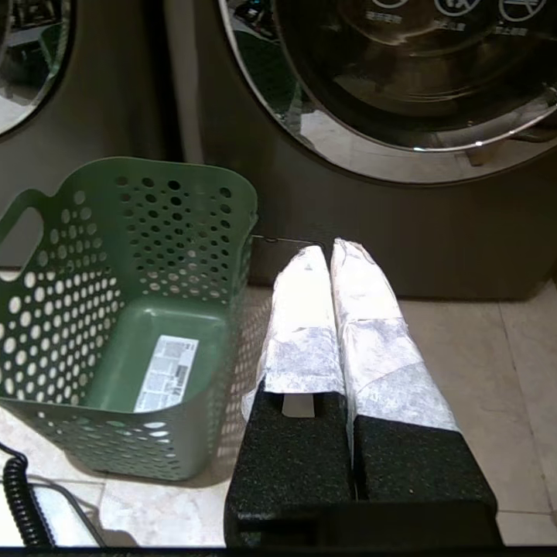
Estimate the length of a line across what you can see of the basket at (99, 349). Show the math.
Actual span ≈ 42.2 cm
Endpoints: (82, 462), (129, 157)
Apparent span = √((129 − 82)² + (462 − 157)²) = 309 px
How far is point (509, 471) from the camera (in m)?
0.764
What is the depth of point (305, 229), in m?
0.840
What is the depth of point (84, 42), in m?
0.639
